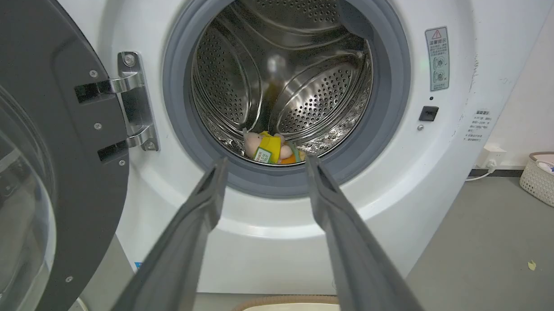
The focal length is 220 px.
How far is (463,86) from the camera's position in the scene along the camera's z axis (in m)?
0.29

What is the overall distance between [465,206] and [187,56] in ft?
3.53

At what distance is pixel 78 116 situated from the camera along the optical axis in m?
0.22

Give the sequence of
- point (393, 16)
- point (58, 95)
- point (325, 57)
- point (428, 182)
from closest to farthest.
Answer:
point (58, 95), point (393, 16), point (428, 182), point (325, 57)

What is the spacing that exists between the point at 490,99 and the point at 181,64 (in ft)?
1.35

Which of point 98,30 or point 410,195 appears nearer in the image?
point 98,30

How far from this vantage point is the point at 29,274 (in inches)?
6.68

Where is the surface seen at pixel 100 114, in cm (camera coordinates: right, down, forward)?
(-19.9, -4.6, 23.6)

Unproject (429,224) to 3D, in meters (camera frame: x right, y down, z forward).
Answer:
(0.278, 0.128, 0.407)

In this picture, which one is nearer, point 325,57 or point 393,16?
point 393,16

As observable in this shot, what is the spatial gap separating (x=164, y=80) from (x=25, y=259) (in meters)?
0.23

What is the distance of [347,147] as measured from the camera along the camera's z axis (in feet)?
1.30

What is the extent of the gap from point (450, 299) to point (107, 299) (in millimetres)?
851

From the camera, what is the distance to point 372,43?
30.0 centimetres

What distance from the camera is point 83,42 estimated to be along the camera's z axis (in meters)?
0.20

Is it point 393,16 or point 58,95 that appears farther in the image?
point 393,16

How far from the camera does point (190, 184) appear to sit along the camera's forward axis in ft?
1.22

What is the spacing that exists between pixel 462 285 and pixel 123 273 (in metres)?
0.91

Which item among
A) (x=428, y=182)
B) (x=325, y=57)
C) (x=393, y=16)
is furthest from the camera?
(x=325, y=57)

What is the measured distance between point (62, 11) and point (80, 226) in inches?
9.12

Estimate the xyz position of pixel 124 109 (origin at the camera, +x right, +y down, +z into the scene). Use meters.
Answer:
(-0.211, -0.064, 0.294)

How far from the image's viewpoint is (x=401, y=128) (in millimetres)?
331

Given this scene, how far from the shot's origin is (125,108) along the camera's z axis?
0.961 feet
